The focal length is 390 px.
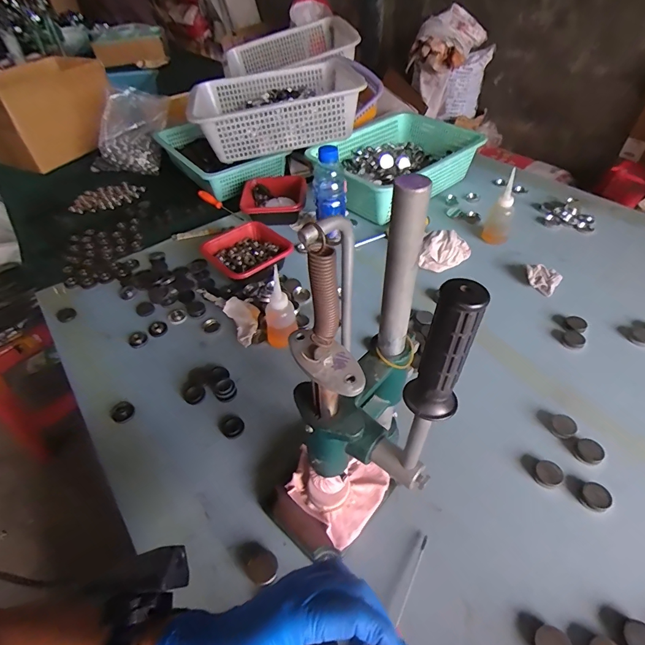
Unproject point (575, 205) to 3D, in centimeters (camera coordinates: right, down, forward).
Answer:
(61.8, -28.7, 94.9)

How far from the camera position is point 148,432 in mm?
591

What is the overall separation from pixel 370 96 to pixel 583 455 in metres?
0.995

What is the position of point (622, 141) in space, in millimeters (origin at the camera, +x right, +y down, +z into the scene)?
(1483, -892, 1919)

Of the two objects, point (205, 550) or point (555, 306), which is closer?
point (205, 550)

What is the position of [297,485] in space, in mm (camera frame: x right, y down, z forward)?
(-31, 202, 480)

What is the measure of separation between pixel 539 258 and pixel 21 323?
1.344m

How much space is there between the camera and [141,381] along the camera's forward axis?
0.645 m

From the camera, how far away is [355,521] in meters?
0.454

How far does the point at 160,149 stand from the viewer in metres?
1.171

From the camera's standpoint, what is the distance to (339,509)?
18.20 inches

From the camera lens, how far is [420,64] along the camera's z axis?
212.3 cm

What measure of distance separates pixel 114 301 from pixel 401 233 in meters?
0.700

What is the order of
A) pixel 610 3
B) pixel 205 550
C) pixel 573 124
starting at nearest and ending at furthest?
pixel 205 550 → pixel 610 3 → pixel 573 124

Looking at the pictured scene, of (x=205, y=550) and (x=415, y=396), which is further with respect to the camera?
(x=205, y=550)

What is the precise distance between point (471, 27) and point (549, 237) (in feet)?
6.058

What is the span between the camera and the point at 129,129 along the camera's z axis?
45.53 inches

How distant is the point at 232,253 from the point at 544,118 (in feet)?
6.957

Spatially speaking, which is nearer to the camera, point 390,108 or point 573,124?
point 390,108

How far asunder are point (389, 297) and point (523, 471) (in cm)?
36.1

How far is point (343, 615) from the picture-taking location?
240 millimetres

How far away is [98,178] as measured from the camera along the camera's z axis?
126.3 centimetres

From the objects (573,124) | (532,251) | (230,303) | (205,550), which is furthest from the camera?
(573,124)
